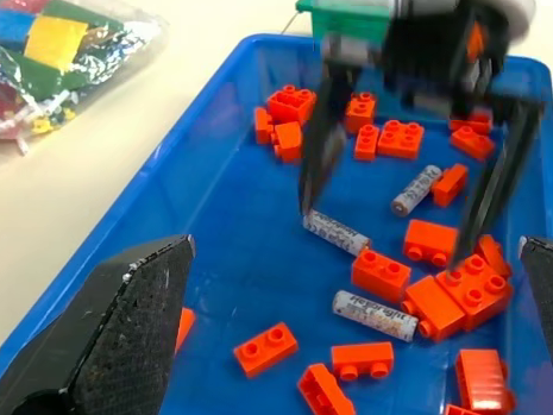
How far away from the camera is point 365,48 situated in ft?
0.655

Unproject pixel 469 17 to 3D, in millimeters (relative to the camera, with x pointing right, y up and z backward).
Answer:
(71, 70, -168)

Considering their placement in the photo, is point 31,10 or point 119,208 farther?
point 31,10

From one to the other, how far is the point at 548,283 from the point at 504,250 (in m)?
0.203

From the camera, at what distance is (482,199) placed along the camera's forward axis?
0.596 feet

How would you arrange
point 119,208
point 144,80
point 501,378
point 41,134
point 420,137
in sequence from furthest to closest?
point 144,80 → point 41,134 → point 420,137 → point 119,208 → point 501,378

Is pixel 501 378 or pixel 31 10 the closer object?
pixel 501 378

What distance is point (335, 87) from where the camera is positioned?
0.214m

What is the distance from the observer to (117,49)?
18.11 inches

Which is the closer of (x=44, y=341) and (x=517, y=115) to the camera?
(x=44, y=341)

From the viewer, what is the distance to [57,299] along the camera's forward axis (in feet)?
0.730

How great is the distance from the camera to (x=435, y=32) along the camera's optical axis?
6.82 inches

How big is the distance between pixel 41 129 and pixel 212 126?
18.3 centimetres

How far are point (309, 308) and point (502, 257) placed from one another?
0.114m

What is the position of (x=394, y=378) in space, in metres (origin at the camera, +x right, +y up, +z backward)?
(0.059, -0.086, -0.230)

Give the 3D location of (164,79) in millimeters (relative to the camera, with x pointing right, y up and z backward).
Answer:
(-115, 133, -497)

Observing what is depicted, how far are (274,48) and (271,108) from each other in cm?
4.9

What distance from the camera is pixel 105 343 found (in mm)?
65

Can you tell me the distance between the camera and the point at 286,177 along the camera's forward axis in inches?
13.62

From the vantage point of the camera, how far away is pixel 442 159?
34.1cm

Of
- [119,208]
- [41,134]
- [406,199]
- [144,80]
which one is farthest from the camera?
[144,80]

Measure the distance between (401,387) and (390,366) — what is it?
1.1cm

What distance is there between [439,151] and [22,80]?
0.363 metres
